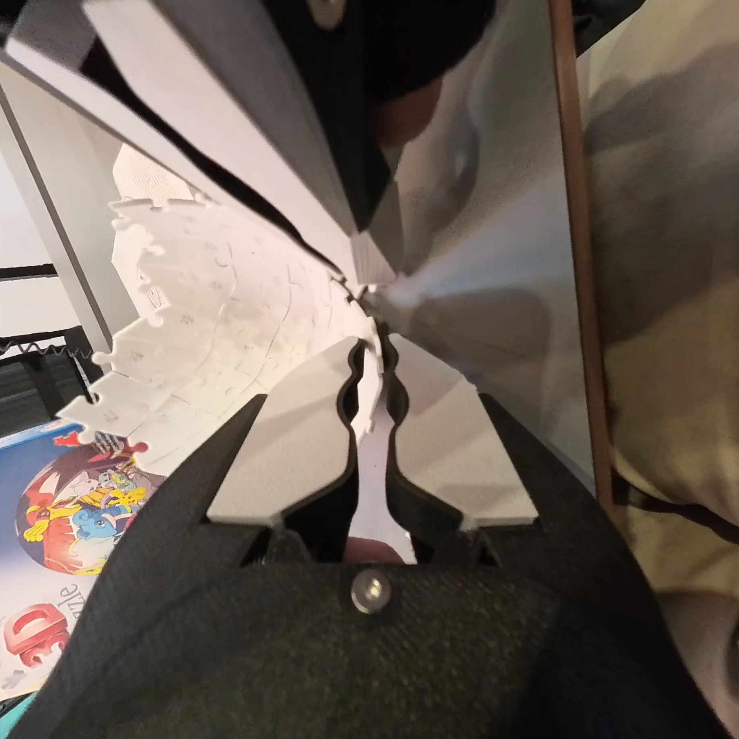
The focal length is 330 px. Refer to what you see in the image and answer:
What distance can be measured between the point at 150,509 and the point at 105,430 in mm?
109

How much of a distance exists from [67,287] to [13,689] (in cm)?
52.9

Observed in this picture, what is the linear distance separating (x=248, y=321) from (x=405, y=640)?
0.516 feet

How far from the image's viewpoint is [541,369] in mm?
108

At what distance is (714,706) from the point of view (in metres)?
0.140

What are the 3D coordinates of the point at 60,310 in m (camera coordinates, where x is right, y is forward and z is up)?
(-1.643, 1.753, 0.316)

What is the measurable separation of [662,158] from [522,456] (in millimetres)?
106

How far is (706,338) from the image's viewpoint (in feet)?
0.328

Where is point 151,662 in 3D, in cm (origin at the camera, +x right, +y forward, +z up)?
(-2.8, 4.3, -3.8)

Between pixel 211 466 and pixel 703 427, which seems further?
pixel 703 427

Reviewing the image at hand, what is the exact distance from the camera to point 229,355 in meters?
0.176

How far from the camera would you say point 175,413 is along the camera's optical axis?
0.164 meters

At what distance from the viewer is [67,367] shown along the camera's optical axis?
169.4 centimetres

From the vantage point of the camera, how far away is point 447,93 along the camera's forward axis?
9.7 cm

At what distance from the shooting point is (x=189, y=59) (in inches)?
1.39

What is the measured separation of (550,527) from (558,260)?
73 millimetres

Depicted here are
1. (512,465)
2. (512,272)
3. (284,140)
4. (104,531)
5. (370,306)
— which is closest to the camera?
(284,140)

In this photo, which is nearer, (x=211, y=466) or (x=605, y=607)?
(x=605, y=607)

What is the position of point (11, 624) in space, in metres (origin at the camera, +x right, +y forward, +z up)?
(-0.281, 0.263, -0.200)

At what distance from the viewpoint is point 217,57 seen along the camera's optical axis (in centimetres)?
3.3

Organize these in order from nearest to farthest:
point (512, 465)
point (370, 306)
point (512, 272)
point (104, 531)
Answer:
point (512, 465), point (512, 272), point (370, 306), point (104, 531)

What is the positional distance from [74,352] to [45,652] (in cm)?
153.6
